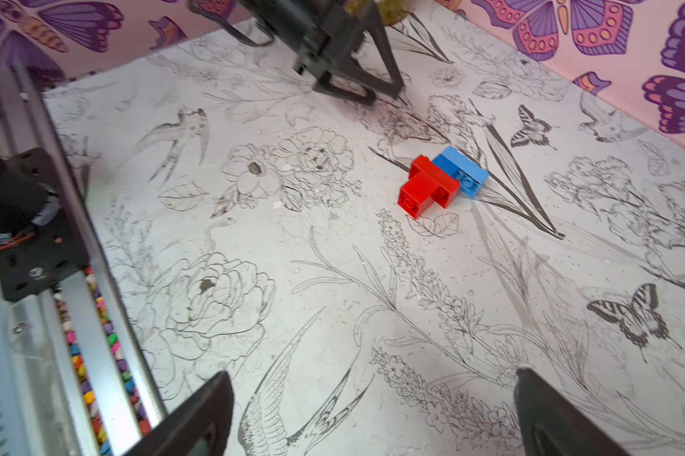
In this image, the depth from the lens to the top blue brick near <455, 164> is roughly 14.2 inches.
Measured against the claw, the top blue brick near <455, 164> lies right.
